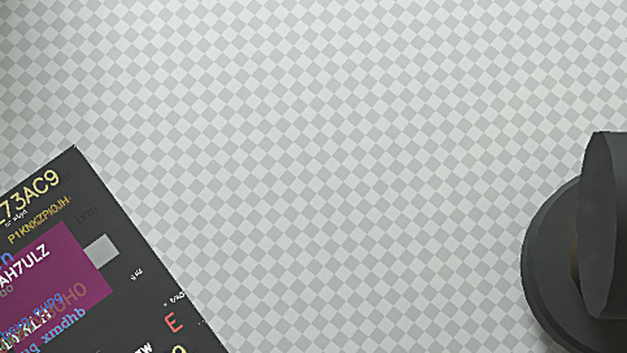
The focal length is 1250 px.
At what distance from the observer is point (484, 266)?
833mm

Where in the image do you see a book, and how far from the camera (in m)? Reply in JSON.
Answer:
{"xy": [75, 335], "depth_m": 0.808}

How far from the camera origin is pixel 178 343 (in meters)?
0.807

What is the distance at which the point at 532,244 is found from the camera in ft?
2.629

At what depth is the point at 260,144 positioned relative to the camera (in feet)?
2.790

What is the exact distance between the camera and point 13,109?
33.72 inches

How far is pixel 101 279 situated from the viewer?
2.674 ft

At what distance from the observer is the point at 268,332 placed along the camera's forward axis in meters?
0.826

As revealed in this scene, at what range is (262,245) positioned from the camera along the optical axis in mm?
837
